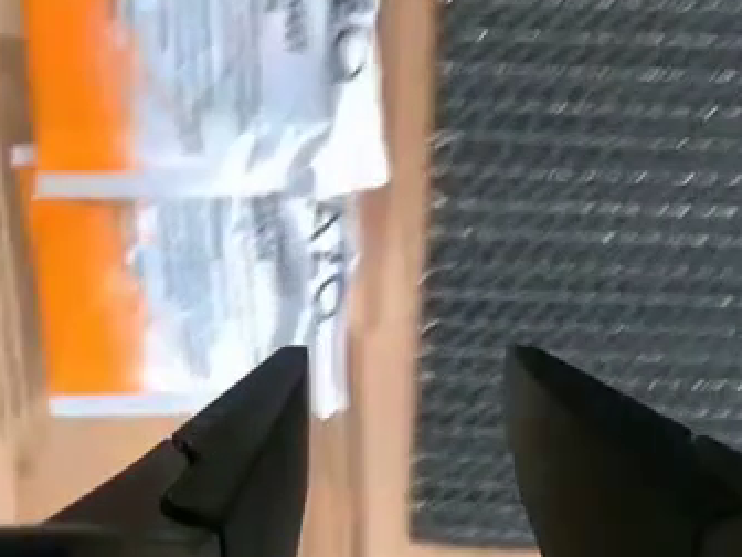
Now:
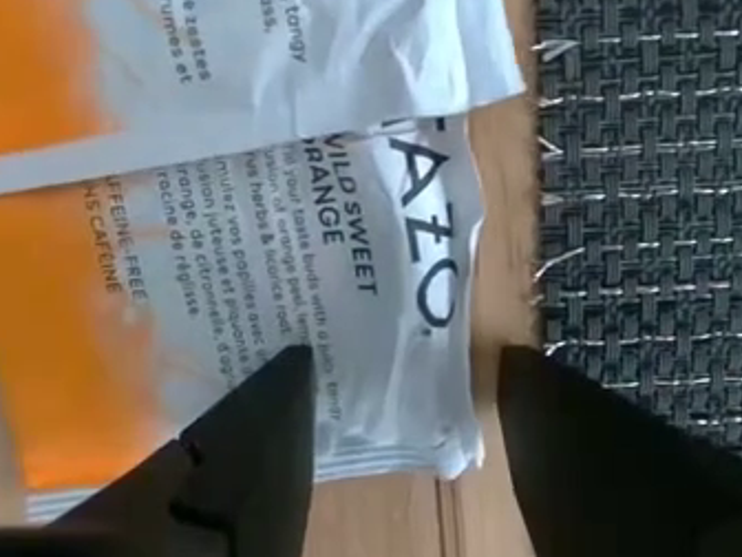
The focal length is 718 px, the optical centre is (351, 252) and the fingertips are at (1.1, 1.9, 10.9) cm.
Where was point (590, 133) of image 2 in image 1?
[462, 195]
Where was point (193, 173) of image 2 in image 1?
[181, 207]
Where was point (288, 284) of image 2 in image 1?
[233, 283]
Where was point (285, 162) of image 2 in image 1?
[240, 207]
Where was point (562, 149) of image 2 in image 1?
[444, 202]
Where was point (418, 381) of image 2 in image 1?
[312, 348]
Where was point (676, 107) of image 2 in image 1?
[518, 182]
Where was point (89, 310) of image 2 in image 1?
[107, 284]
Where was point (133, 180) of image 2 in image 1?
[143, 207]
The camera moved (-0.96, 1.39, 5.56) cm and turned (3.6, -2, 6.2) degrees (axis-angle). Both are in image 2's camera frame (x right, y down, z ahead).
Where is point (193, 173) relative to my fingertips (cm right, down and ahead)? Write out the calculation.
Match in image 1: (181, 207)
Lens distortion: small
Corrected for the turn = (181, 207) rotated by (-3.6, 2, -6.2) degrees = (206, 269)
Disparity in y = 269 - 173 = 96 px
Pixels from centre = 269 - 252 = 17 px
Depth = (focal length * move down - pixels from centre * move ahead) / disparity = (718 * 1.39 - 17 * 5.56) / 96 = (998.02 - 94.52) / 96 = 903.5 / 96 = 9.4 cm
Right of the camera = (x - centre x) * depth / focal length = (193 - 351) * 9.4 / 718 = -2.1 cm
Down from the camera = (y - centre y) * depth / focal length = (173 - 252) * 9.4 / 718 = -1.0 cm
Offset = (right, down, depth) - fingertips = (-2.1, -1.0, 9.4) - (1.1, 1.9, 10.9) = (-3.2, -2.9, -1.5) cm
Between the fingers? no
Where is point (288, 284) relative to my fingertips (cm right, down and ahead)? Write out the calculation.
Match in image 1: (233, 283)
Lens distortion: small
Corrected for the turn = (233, 283) rotated by (-3.6, 2, -6.2) degrees = (264, 339)
Disparity in y = 339 - 284 = 55 px
Pixels from centre = 339 - 252 = 87 px
Depth = (focal length * move down - pixels from centre * move ahead) / disparity = (718 * 1.39 - 87 * 5.56) / 55 = (998.02 - 483.72) / 55 = 514.3 / 55 = 9.4 cm
Right of the camera = (x - centre x) * depth / focal length = (288 - 351) * 9.4 / 718 = -0.8 cm
Down from the camera = (y - centre y) * depth / focal length = (284 - 252) * 9.4 / 718 = 0.4 cm
Offset = (right, down, depth) - fingertips = (-0.8, 0.4, 9.4) - (1.1, 1.9, 10.9) = (-1.9, -1.5, -1.5) cm
Between the fingers? no
